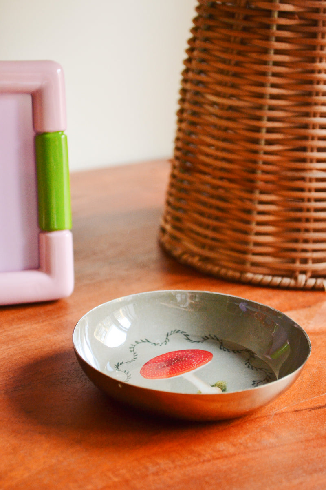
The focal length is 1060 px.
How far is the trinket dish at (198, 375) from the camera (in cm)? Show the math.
Endpoints: (72, 340), (310, 354)
Actual size ≈ 12.2 cm
Size in pixels = √((310 − 72)² + (354 − 340)²) = 238 px
Distance = focal length × actual size / size in pixels = 1060 × 12.2 / 238 = 54.3 cm
